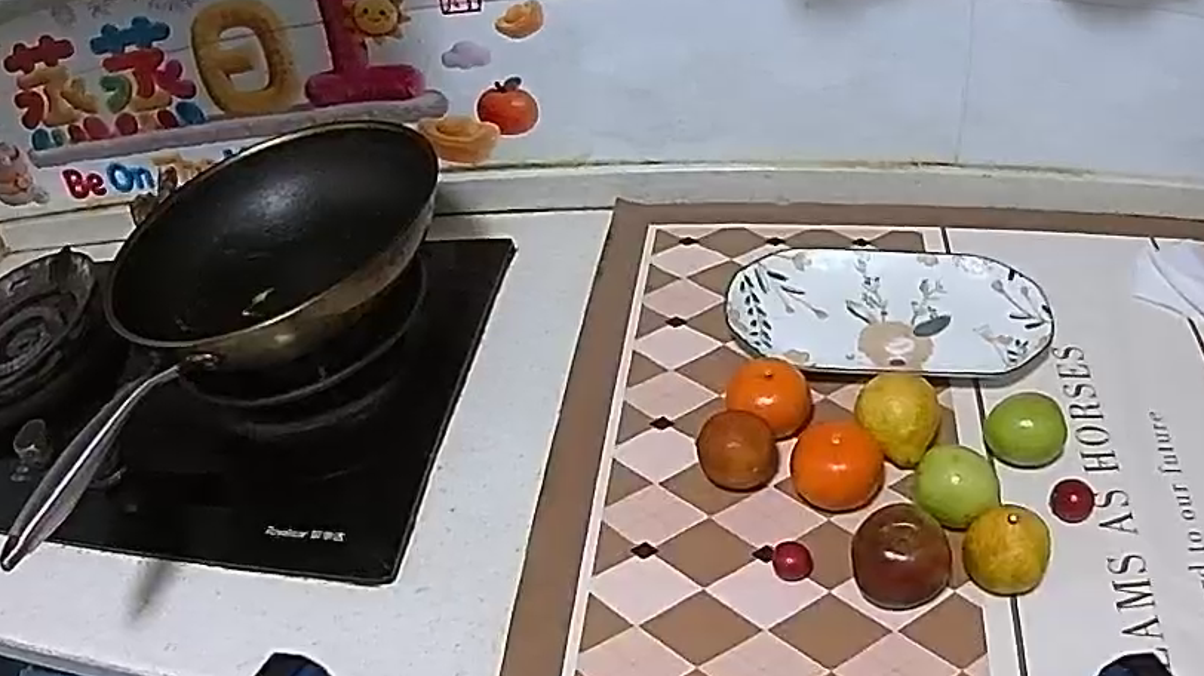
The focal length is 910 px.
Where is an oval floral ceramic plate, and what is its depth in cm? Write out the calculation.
Pixel: (928, 315)
Endpoints: (726, 305), (1054, 320)
Span in pixels = √((1054 - 726)² + (320 - 305)²) = 328 px
Real span ≈ 28.1 cm
Depth = focal length × real span / span in pixels = 910 × 28.1 / 328 = 78.0 cm
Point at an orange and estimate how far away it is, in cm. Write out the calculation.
Pixel: (838, 467)
Endpoints: (791, 466), (882, 466)
Span in pixels = 882 - 791 = 91 px
Real span ≈ 6.4 cm
Depth = focal length × real span / span in pixels = 910 × 6.4 / 91 = 64.0 cm
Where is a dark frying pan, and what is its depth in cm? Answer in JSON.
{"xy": [254, 261], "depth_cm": 76.9}
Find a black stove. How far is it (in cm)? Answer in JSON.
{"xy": [295, 467], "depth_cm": 67.7}
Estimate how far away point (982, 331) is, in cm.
74.7
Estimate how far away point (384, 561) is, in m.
0.610
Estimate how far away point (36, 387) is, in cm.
73.4
